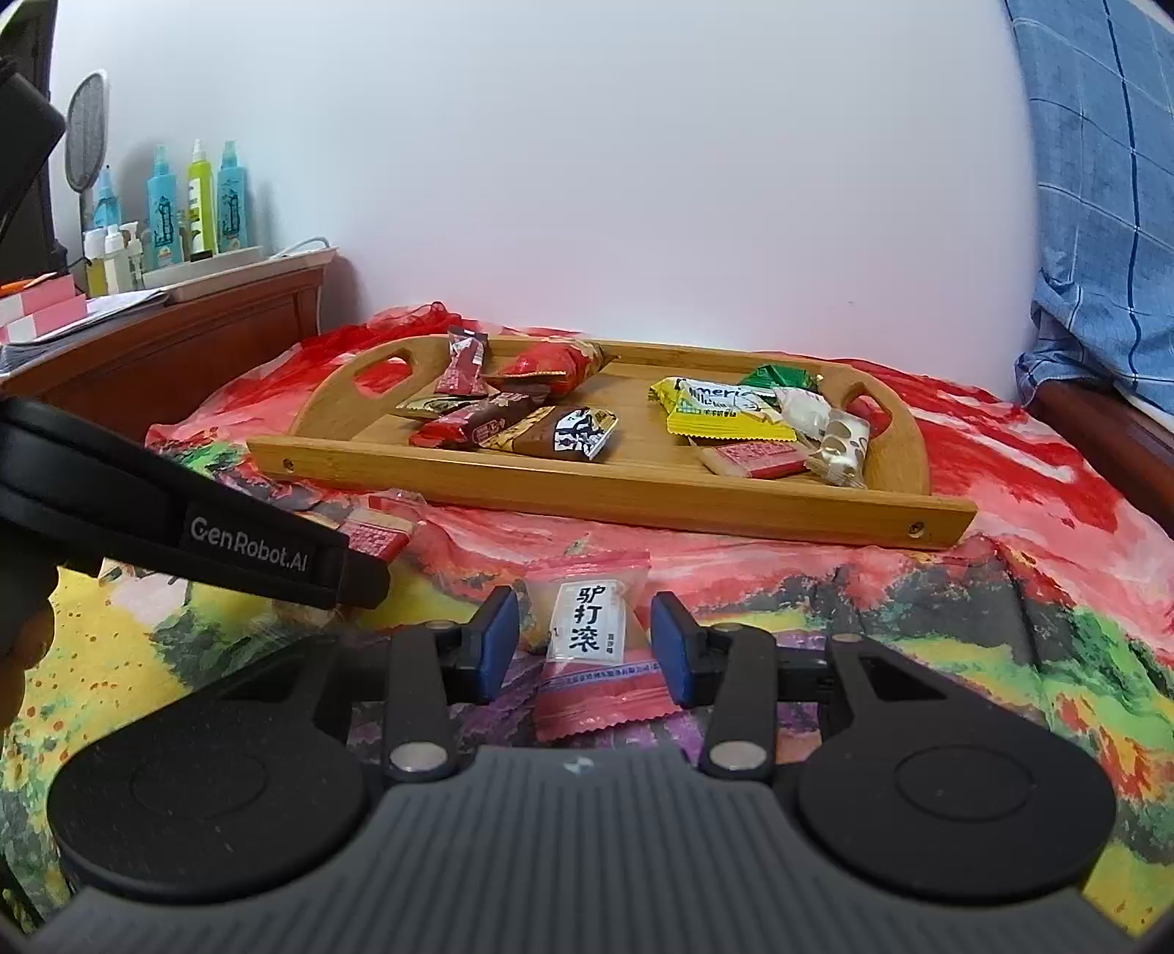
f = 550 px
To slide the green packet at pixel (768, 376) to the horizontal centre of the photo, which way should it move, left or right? left
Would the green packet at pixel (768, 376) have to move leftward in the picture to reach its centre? yes
